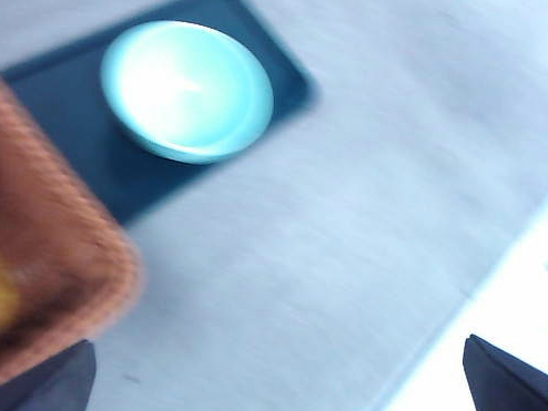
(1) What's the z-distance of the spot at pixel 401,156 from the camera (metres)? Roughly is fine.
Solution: Somewhere near 0.53 m.
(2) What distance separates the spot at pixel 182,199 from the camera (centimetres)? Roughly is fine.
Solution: Roughly 43 cm from the viewpoint.
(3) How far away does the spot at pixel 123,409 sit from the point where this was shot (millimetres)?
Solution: Somewhere near 355 mm.
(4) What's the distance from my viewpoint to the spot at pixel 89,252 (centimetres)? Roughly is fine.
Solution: It's roughly 34 cm from the lens.
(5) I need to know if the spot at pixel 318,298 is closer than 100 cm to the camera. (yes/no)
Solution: yes
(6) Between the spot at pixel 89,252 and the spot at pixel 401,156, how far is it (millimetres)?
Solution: Around 330 mm, point to point.
